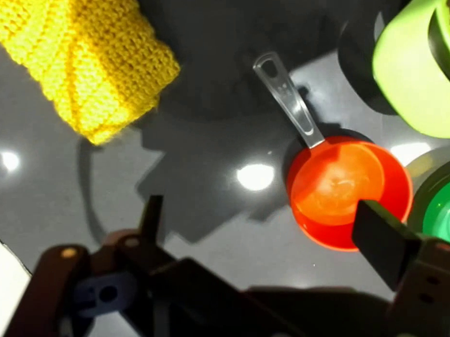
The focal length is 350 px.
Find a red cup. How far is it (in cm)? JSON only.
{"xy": [337, 185], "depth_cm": 31.1}
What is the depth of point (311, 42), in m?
0.294
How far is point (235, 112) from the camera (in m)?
0.316
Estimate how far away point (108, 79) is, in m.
0.289
